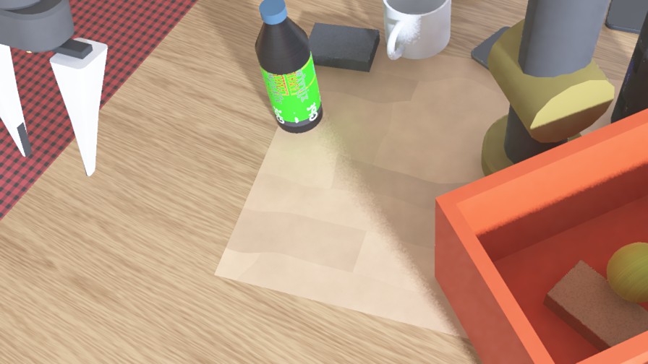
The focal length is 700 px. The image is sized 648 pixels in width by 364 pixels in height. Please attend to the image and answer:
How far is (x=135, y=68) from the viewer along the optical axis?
7.641 feet

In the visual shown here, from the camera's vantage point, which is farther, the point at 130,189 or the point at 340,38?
the point at 340,38

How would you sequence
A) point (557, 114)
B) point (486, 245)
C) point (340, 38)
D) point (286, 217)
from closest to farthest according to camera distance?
point (557, 114) < point (486, 245) < point (286, 217) < point (340, 38)

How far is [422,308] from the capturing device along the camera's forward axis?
775 mm

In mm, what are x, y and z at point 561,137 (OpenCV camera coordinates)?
(248, -47, 733)

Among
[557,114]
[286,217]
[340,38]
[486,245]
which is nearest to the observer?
[557,114]

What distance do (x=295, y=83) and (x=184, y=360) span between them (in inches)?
13.66

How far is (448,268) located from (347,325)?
0.455 feet

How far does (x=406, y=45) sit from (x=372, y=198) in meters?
0.234

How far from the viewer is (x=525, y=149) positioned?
2.577 ft

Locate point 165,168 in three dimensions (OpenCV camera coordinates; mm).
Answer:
(-209, -18, 926)

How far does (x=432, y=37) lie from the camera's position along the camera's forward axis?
94.4cm

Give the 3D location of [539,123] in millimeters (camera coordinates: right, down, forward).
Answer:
(214, -59, 697)

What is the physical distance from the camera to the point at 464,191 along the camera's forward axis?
65.2 cm

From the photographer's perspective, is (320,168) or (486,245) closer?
(486,245)

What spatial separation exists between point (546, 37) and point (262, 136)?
417 mm

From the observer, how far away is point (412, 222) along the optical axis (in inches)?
32.88

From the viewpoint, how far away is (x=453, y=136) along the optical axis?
0.895 m

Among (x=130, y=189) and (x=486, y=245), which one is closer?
(x=486, y=245)

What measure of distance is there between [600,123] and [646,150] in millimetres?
167

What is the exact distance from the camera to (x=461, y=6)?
1019mm

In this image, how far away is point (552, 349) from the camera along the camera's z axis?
0.729 m

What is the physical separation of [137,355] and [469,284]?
1.258 ft
